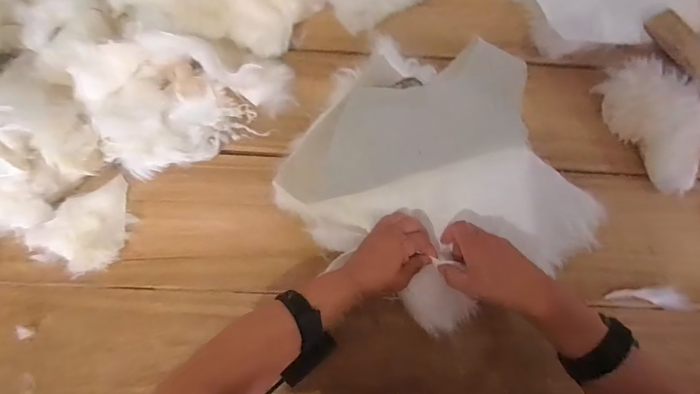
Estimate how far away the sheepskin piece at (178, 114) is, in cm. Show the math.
Opposite edges: (74, 96), (292, 97)
Actual size ≈ 29.8 cm
Apparent size = √((292 − 74)² + (97 − 96)²) = 218 px
Focal length ≈ 350 px
Distance = focal length × actual size ÷ apparent size = 350 × 29.8 ÷ 218 = 47.8 cm
